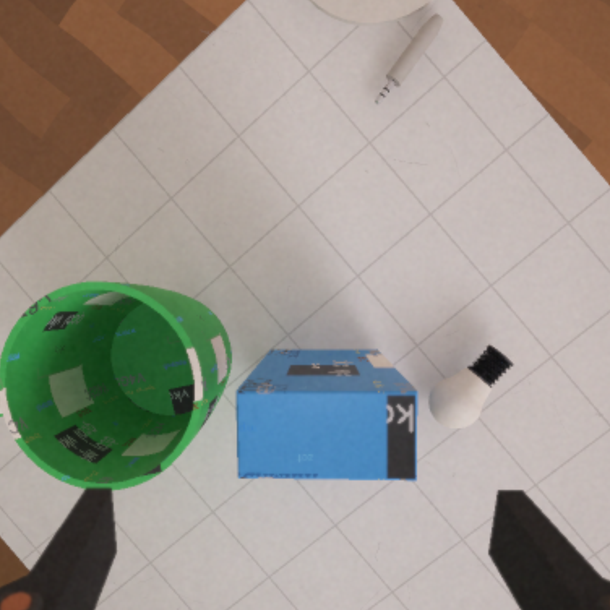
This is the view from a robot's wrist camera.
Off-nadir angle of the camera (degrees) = 2 deg
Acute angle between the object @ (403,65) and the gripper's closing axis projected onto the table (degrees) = 54 deg
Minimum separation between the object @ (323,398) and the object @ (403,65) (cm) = 13.1 cm
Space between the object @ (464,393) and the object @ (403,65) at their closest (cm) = 14.0 cm
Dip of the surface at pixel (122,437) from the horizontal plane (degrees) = 87 deg
